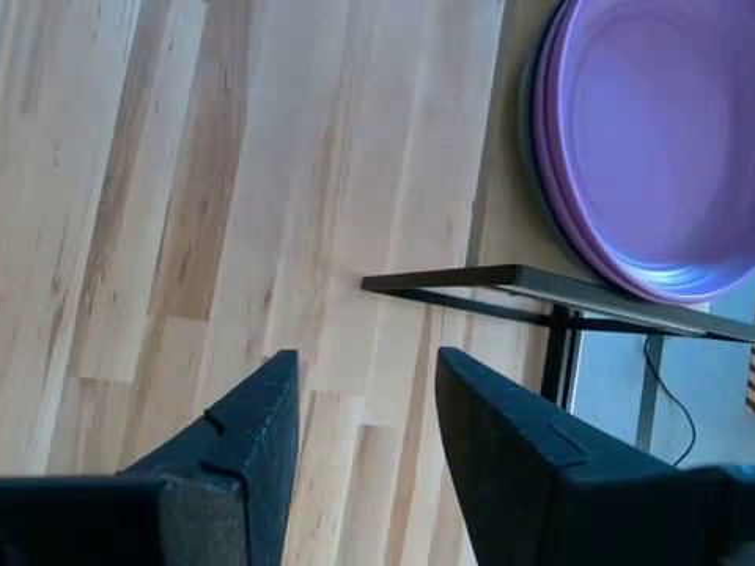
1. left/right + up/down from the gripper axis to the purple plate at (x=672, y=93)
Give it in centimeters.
19.7 to the right / 5.6 up
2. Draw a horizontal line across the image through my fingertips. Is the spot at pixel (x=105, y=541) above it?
no
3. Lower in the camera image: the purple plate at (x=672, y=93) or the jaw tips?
the jaw tips
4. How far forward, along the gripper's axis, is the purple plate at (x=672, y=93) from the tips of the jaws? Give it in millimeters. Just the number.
227
